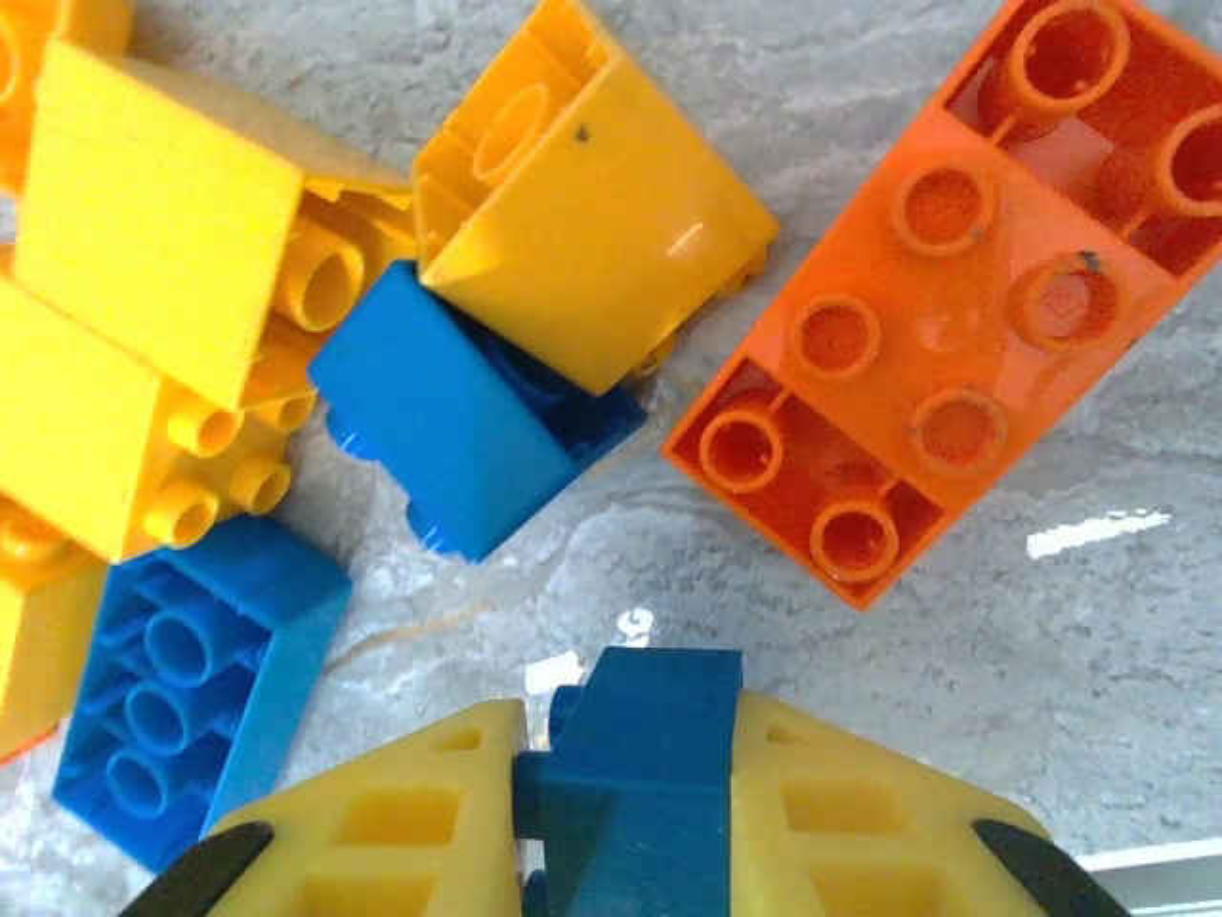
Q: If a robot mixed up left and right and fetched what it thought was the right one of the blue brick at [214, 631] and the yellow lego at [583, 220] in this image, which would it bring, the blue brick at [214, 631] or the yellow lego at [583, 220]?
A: The blue brick.
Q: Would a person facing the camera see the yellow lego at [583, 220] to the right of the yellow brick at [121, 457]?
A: No.
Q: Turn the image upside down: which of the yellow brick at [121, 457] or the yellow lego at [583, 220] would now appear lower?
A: The yellow lego.
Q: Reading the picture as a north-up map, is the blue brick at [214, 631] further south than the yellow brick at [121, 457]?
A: Yes.
